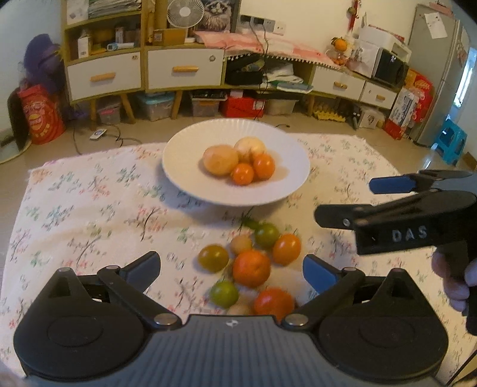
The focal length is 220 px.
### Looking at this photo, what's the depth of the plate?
I'd estimate 32.6 centimetres.

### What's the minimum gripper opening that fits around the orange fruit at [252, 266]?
3.8 centimetres wide.

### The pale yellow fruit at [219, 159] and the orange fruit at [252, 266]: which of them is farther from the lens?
That would be the pale yellow fruit.

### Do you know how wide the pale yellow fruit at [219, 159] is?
I'd put it at 4.9 centimetres.

